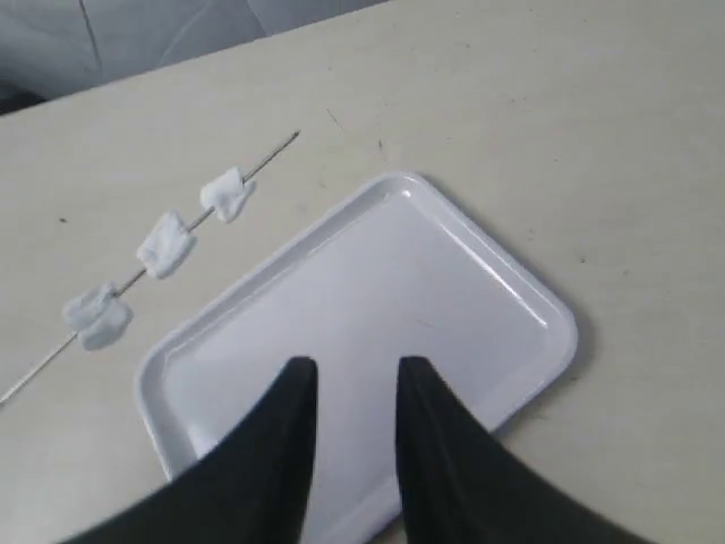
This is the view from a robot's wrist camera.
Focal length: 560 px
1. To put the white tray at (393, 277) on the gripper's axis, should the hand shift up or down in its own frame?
down
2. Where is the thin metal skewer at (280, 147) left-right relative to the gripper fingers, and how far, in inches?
2.6 to the left
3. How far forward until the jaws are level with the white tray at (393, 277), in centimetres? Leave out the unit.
26.0
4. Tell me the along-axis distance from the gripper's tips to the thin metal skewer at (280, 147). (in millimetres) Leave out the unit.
399
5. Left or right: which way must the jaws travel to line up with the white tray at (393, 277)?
right
